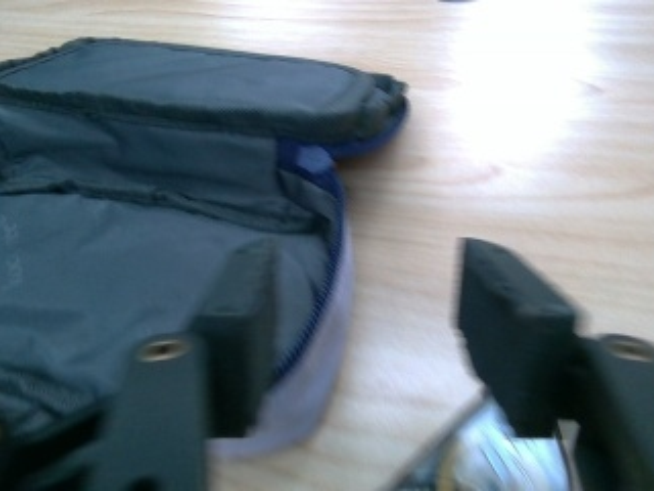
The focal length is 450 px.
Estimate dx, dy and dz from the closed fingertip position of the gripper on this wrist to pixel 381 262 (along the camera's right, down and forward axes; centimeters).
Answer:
(1.2, 0.1, 7.0)

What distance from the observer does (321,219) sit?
176 millimetres

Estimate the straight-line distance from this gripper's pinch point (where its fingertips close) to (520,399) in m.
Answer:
0.048

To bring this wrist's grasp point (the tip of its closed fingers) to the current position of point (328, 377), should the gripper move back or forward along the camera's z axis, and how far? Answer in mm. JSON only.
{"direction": "forward", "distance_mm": 33}

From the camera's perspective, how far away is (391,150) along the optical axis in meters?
0.215

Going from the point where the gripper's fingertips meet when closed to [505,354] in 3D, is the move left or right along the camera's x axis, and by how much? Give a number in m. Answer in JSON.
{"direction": "right", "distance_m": 0.021}

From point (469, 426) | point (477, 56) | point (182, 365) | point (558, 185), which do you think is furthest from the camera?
point (477, 56)

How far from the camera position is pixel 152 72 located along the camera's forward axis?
215 mm

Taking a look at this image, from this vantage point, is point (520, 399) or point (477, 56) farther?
point (477, 56)

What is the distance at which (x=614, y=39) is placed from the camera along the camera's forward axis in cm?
24.1

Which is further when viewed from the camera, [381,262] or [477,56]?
[477,56]

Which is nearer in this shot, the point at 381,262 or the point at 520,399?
the point at 520,399

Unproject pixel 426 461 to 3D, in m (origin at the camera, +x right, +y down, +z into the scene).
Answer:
(0.029, 0.062, 0.128)

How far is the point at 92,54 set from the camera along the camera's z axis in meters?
0.247

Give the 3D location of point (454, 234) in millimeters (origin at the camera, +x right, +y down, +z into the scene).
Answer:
(53, -5, 185)

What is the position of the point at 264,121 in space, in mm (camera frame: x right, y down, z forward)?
(-23, -45, 161)

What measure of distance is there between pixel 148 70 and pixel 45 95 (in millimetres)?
47

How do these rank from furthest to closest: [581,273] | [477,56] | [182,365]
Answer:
[477,56] → [581,273] → [182,365]

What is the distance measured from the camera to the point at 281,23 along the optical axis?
287mm

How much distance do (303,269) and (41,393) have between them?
0.334ft

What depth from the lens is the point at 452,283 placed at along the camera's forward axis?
17.3cm

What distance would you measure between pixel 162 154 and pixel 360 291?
102 millimetres

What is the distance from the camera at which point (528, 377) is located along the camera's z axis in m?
0.072

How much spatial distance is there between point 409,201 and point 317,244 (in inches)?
1.88

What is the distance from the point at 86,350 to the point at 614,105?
25.8 cm

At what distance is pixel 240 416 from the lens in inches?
2.97

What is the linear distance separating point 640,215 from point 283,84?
0.161 metres
